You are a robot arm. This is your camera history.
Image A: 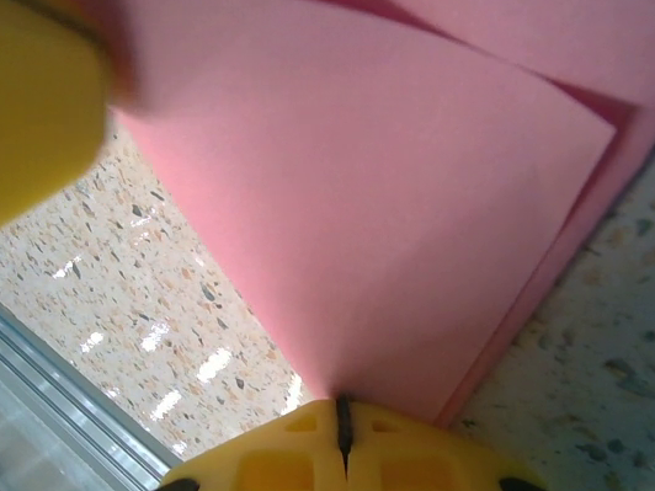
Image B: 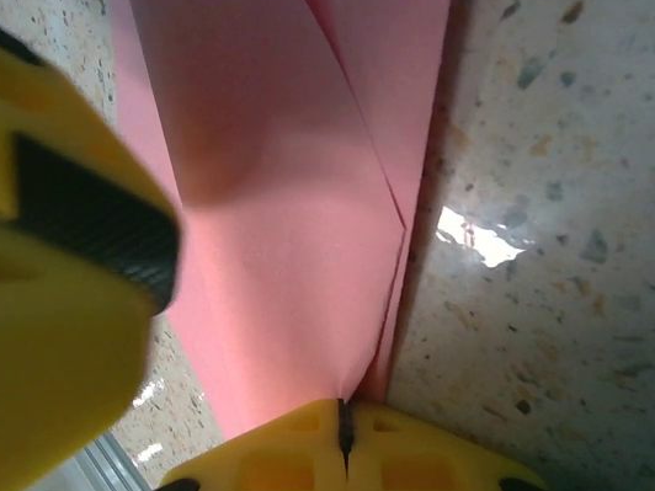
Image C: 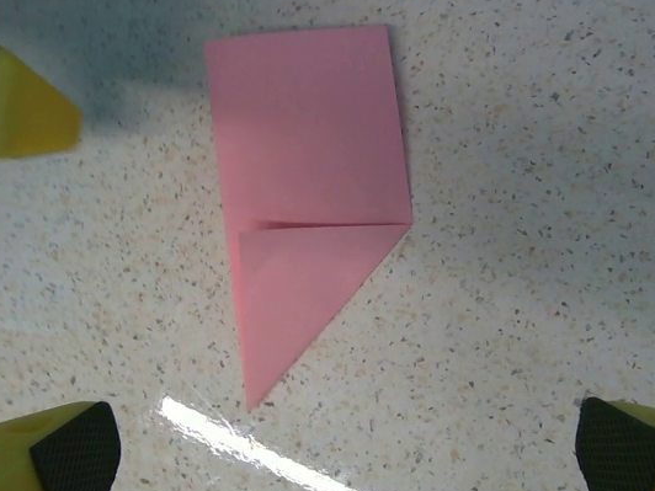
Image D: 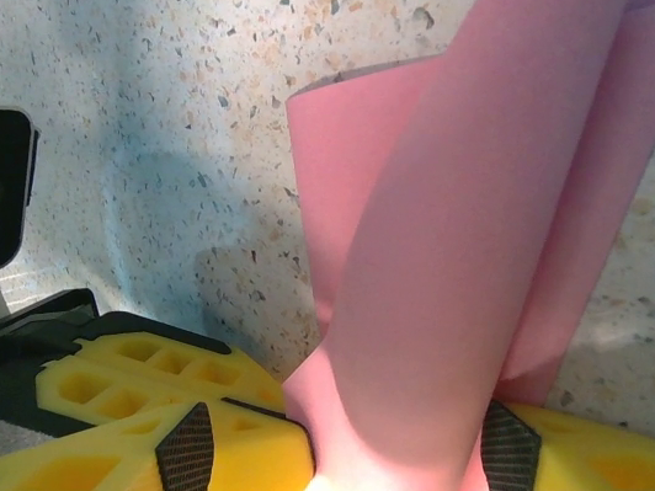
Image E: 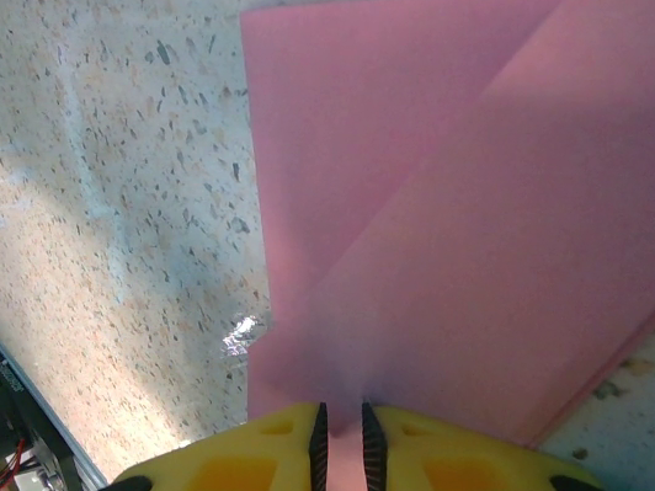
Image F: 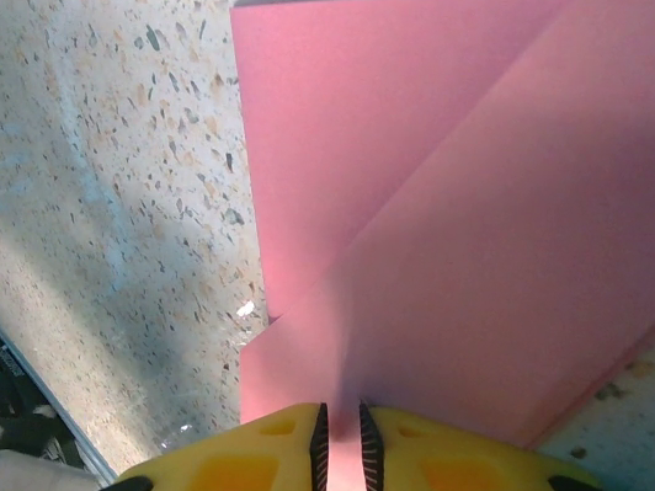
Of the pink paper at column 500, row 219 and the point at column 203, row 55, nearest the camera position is the pink paper at column 500, row 219.
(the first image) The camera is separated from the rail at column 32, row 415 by 10.3 inches.
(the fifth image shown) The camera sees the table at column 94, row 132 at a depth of 5.3 inches.
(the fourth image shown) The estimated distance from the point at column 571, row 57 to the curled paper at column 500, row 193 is 0.8 inches.
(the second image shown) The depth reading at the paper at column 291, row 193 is 3.2 inches.
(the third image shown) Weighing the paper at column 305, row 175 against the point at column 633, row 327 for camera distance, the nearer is the point at column 633, row 327.
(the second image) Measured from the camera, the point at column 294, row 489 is 2.8 inches away.
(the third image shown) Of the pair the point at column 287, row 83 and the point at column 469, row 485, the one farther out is the point at column 287, row 83.
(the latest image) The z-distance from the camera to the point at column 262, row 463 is 2.7 inches.
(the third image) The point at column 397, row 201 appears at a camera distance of 9.7 inches.
